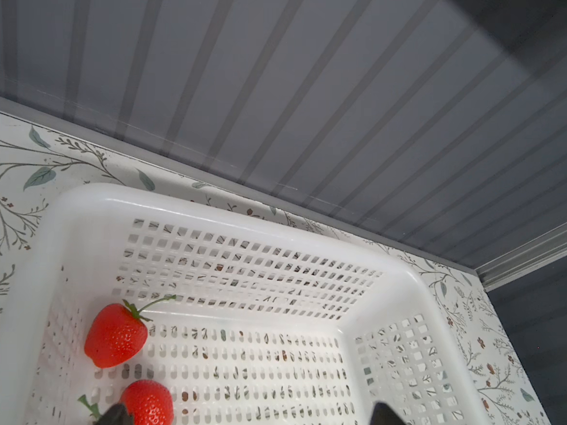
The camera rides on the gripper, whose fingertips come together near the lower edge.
* **L/R of the strawberry at pixel [117, 335] w.r.t. gripper:** left
* **the white basket at pixel [301, 330] left/right from fingers:** 0.059 m right
* **forward reach from the jaw tips to the strawberry at pixel [117, 335]:** 0.117 m
